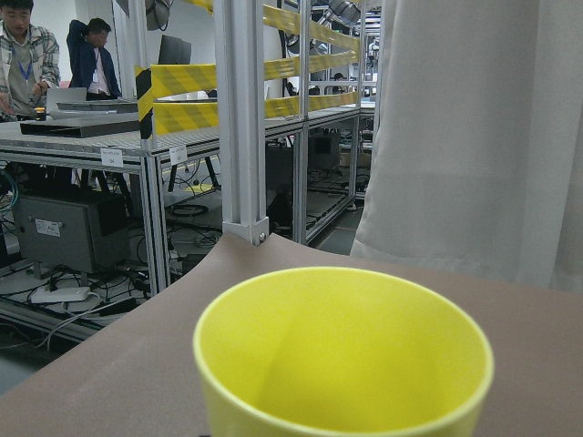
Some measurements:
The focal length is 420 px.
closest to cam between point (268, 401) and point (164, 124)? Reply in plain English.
Of point (268, 401) and point (164, 124), nearest the camera position is point (268, 401).
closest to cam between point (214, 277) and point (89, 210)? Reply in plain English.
Of point (214, 277) and point (89, 210), nearest the camera position is point (214, 277).
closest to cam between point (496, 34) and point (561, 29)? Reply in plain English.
Of point (496, 34) and point (561, 29), nearest the camera position is point (561, 29).
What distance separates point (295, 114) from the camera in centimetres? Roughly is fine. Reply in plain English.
Seen from the camera, point (295, 114) lies at a depth of 217 cm.
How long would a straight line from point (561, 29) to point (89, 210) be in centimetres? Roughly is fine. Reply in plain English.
Taking depth into account, point (561, 29) and point (89, 210) are 167 cm apart.
